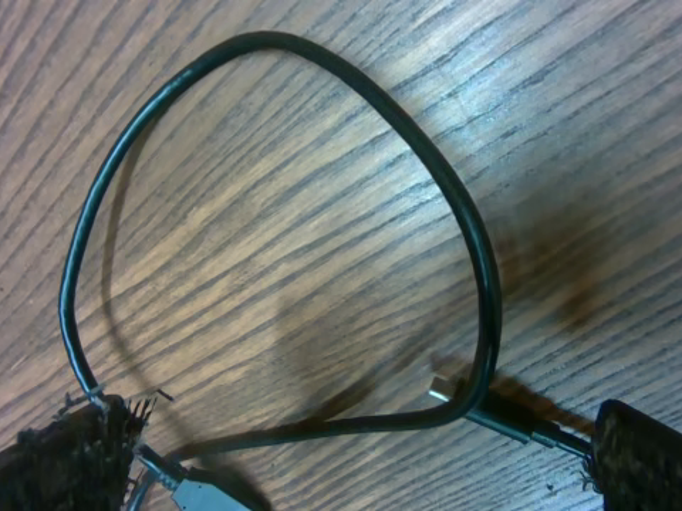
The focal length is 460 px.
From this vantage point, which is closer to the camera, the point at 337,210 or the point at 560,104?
the point at 560,104

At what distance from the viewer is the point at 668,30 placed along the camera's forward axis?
103 mm

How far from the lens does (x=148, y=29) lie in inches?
6.08

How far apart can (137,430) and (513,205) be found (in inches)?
4.08

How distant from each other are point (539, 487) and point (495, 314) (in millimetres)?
57

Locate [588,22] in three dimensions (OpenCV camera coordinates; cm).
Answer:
(6.1, -5.8, 10.9)

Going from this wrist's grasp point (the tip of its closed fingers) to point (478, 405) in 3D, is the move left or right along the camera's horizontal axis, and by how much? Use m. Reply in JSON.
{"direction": "right", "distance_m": 0.033}

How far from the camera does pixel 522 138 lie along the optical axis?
0.388 ft

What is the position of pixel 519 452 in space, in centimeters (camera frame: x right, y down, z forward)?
(5.2, 5.8, 13.1)

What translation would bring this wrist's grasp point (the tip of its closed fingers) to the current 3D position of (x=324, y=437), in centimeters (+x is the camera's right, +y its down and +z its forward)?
(-1.1, 2.7, 6.0)

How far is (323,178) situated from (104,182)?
0.083m

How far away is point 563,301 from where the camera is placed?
0.395 feet

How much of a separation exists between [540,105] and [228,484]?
0.164m

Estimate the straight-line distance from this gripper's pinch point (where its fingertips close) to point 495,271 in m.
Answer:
0.053

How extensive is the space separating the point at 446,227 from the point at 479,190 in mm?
14

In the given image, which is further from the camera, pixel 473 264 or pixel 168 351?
pixel 168 351

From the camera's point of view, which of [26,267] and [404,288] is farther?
[26,267]

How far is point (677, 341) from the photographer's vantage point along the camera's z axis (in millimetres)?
112

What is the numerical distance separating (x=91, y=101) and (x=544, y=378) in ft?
0.575

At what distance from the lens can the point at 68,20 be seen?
16.6 cm

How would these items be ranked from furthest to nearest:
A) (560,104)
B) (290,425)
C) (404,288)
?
(290,425) > (404,288) > (560,104)

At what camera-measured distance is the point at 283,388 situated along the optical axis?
0.516 ft

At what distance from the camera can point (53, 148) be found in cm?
17.7

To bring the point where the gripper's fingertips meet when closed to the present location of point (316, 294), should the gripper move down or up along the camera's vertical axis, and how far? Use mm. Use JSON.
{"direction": "up", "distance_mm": 22}

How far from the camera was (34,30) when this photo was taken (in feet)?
0.563

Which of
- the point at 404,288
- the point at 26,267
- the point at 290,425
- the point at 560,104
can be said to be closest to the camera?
the point at 560,104

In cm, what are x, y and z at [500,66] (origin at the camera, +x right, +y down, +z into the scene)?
(4.2, -5.0, 11.7)
